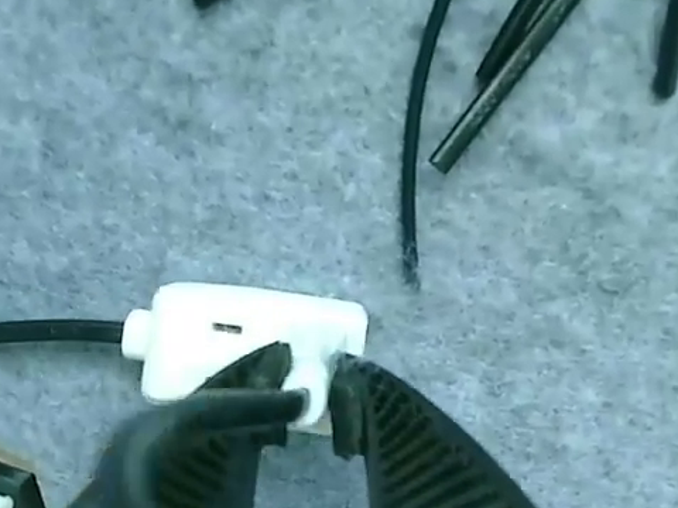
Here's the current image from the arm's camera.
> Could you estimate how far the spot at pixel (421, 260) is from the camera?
The spot at pixel (421, 260) sits about 4.8 in away.
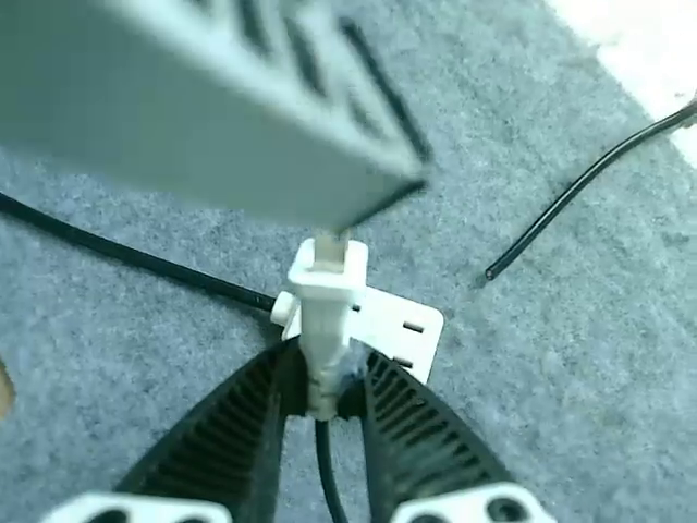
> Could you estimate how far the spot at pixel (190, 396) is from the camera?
The spot at pixel (190, 396) sits about 6.4 in away.
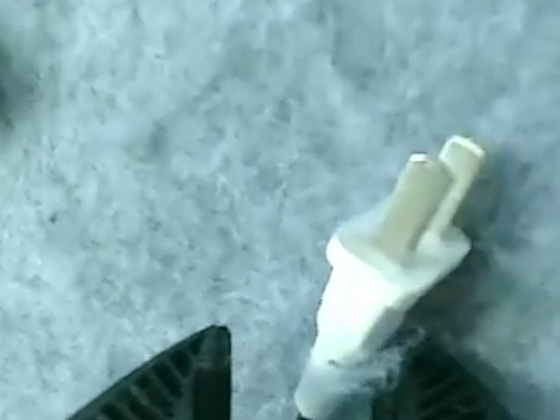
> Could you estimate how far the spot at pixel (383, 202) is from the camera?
The spot at pixel (383, 202) sits about 4.2 in away.
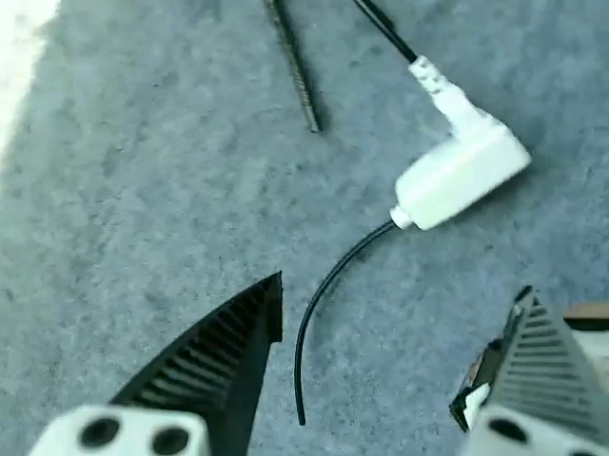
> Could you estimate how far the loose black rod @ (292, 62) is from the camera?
The loose black rod @ (292, 62) sits about 7.2 in away.
